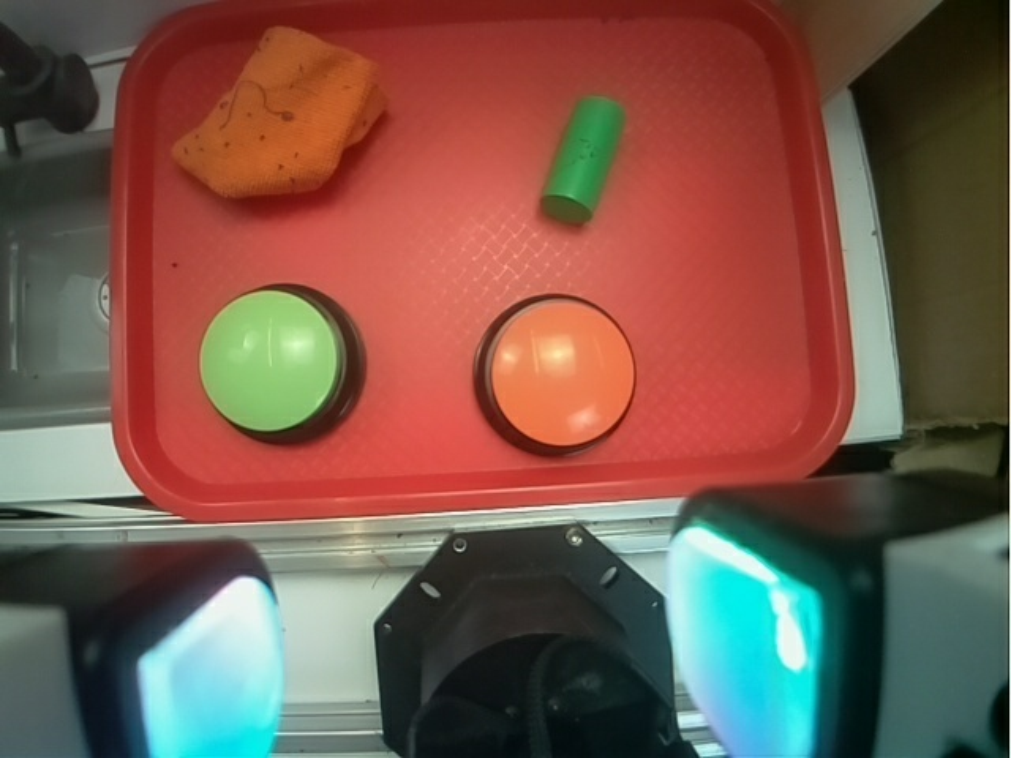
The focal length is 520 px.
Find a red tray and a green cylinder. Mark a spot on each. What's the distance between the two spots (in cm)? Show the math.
Red tray: at (790, 397), depth ≈ 29.4 cm
Green cylinder: at (583, 158), depth ≈ 27.6 cm
Offset in the image plane ≈ 17.8 cm
Depth offset = 29.4 − 27.6 = 1.8 cm
Distance = √(offset in the image plane² + depth offset²) = √(17.8² + 1.8²) = 17.9 cm
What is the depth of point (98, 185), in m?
0.30
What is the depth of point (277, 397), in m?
0.26
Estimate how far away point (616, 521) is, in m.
0.28
